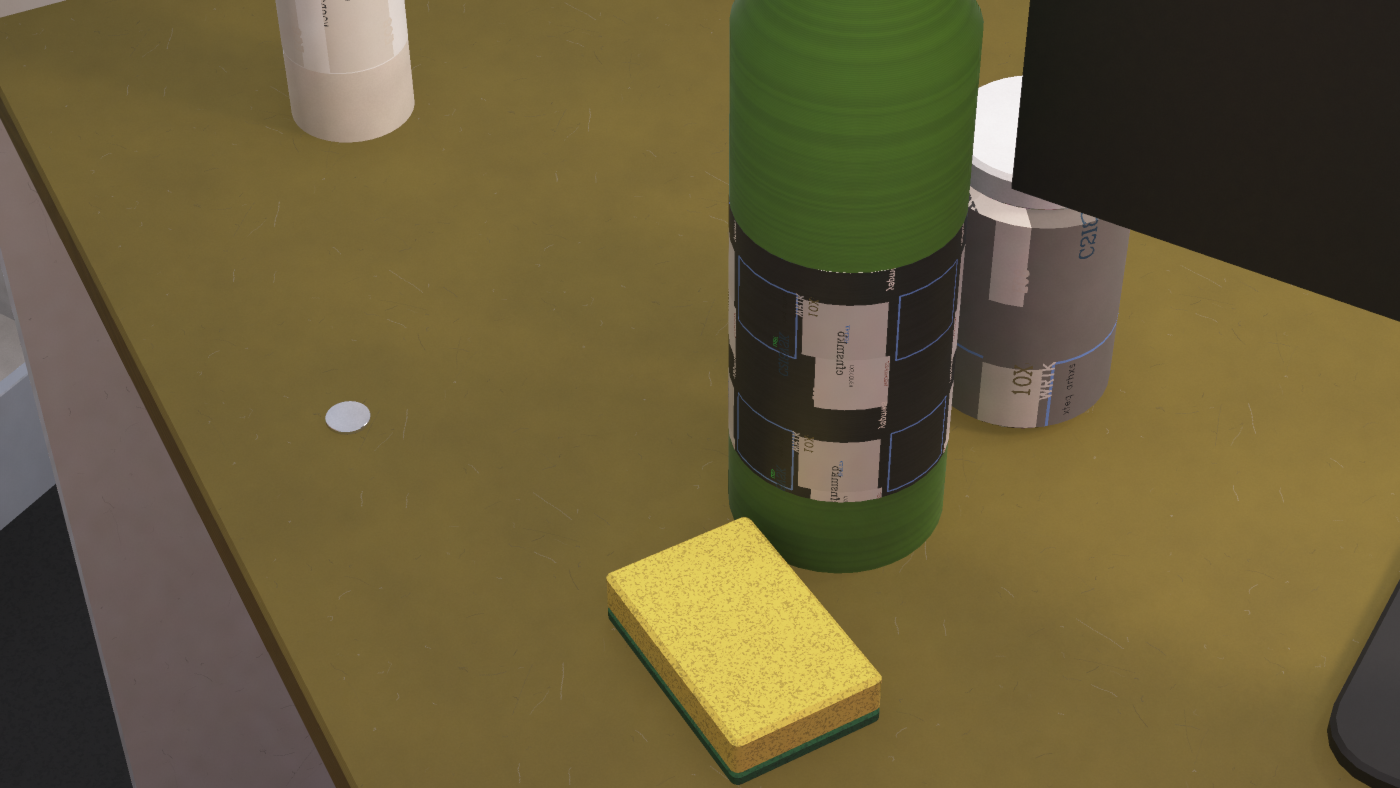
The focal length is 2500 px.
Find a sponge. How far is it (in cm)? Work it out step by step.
Position in the image: (743, 649)
Endpoints: (670, 701), (812, 595)
Span in pixels = √((812 - 670)² + (701 - 595)²) = 177 px
True span ≈ 6.7 cm
Distance = focal length × true span / span in pixels = 2500 × 6.7 / 177 = 94.6 cm
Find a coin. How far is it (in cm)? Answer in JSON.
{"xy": [348, 417], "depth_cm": 105.6}
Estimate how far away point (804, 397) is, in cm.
93.0
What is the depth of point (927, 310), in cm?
91.1
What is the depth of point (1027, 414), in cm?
103.8
